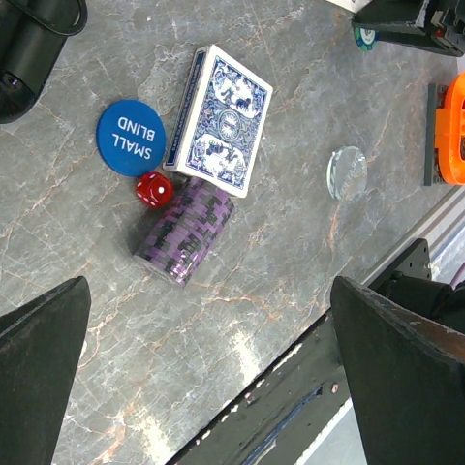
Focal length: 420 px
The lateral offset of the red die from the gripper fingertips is 3.6 cm left.
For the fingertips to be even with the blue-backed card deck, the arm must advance 18.1 cm.
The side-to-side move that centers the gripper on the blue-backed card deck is 1.2 cm right.
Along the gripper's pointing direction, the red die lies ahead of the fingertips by 11.4 cm.
